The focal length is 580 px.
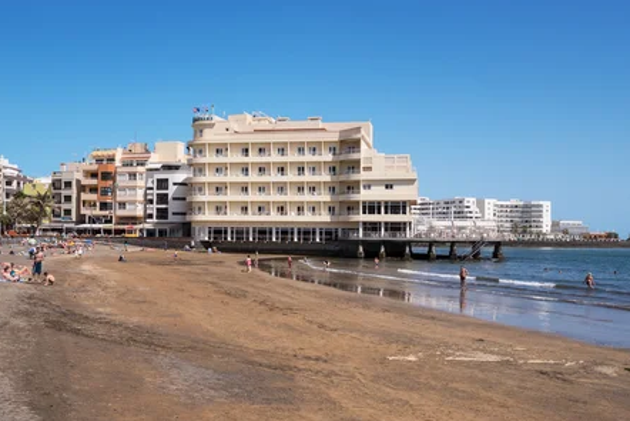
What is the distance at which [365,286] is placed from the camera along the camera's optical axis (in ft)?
131

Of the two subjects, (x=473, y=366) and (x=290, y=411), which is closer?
(x=290, y=411)

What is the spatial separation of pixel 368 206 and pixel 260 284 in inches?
1759

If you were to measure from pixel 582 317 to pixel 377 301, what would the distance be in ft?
30.9

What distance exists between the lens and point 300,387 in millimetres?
11169

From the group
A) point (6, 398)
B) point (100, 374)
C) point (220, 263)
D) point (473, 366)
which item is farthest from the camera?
point (220, 263)

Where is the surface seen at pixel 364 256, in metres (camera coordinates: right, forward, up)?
(6.58, 79.07, -6.23)

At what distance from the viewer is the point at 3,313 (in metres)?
17.2

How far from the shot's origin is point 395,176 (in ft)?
257

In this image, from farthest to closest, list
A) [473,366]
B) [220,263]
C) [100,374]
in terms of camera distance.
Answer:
[220,263] > [473,366] > [100,374]

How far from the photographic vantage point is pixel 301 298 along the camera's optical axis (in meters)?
29.0

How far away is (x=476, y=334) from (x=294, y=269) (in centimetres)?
3641

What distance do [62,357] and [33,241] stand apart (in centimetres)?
6240

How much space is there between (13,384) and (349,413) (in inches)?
223

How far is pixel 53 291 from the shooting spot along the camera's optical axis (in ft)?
82.3

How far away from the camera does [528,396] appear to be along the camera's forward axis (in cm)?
1185

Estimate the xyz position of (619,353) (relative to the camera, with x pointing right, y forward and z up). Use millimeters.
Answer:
(9154, 18081, -4319)

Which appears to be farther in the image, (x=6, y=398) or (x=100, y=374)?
(x=100, y=374)

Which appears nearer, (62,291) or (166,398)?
(166,398)

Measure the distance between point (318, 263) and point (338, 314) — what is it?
43652mm

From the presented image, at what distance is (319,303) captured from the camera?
90.2ft

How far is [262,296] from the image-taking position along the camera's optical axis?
96.6 ft

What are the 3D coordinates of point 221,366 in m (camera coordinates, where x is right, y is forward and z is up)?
(-2.04, 12.45, -3.39)
